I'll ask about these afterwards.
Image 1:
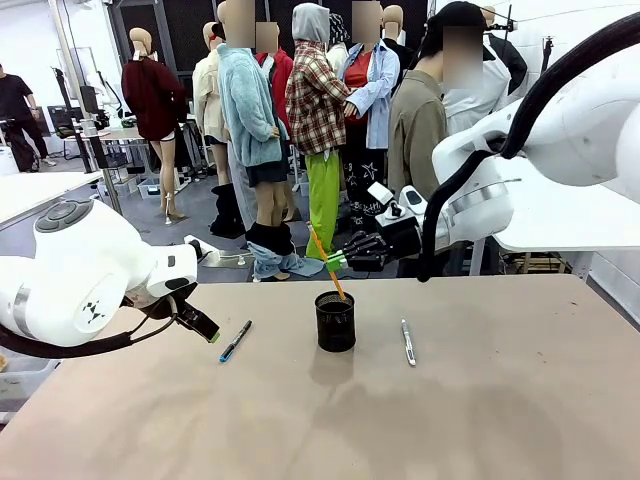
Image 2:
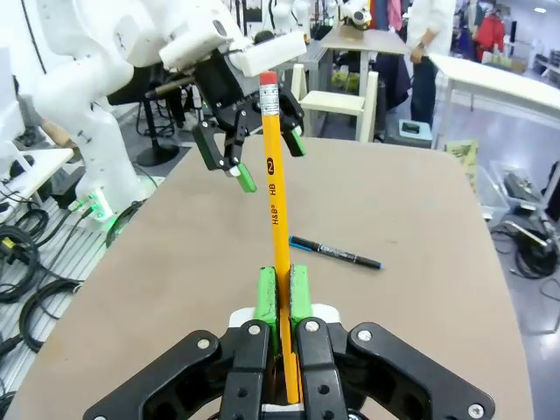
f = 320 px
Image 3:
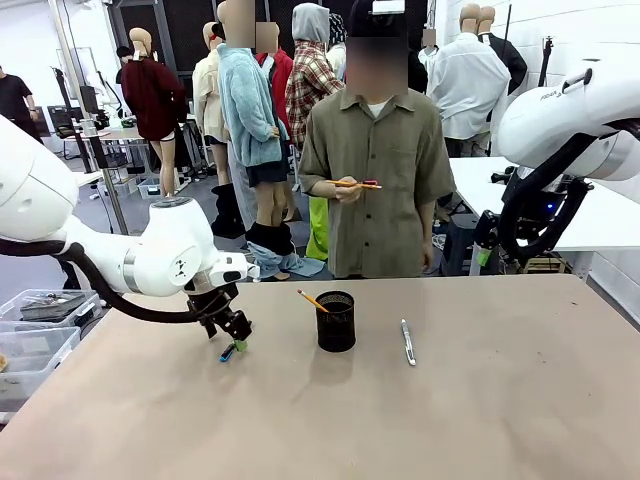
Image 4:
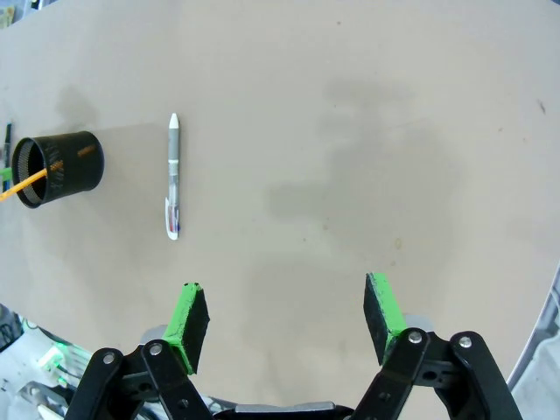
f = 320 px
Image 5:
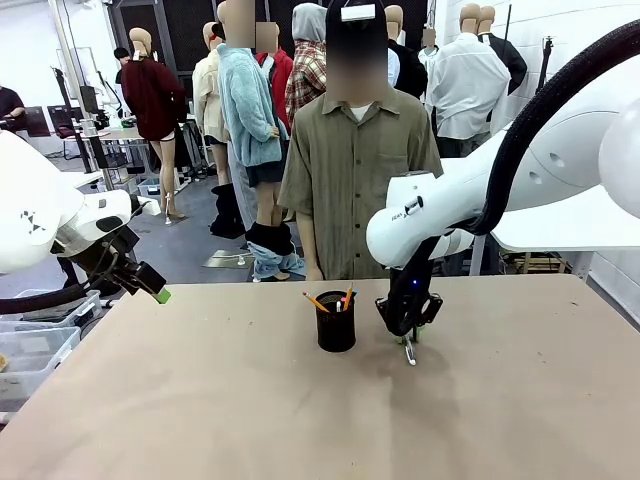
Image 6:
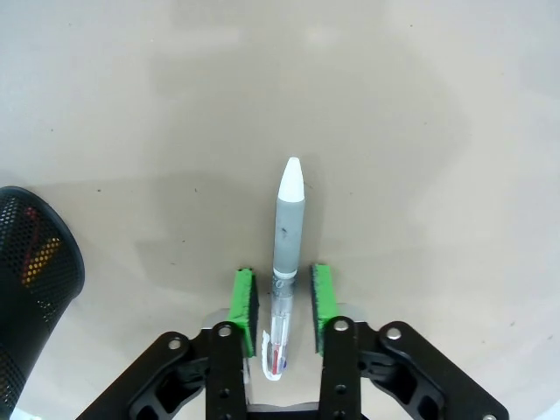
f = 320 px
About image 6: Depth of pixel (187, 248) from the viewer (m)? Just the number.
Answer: 0.14
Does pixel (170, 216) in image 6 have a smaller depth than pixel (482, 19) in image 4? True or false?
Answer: true
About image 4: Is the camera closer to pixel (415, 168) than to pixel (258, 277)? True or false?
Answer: true
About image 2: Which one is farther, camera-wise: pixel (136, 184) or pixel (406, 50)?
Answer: pixel (406, 50)
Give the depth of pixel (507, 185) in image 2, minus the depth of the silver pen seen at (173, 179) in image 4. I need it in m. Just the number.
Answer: 1.51
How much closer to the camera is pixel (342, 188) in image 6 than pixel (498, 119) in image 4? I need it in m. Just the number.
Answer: 0.13
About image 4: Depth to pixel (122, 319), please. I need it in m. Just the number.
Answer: 0.42
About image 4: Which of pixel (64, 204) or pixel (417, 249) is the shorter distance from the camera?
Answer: pixel (417, 249)
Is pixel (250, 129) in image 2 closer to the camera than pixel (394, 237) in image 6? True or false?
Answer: false
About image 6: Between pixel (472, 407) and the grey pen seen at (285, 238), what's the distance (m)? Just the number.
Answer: 0.09
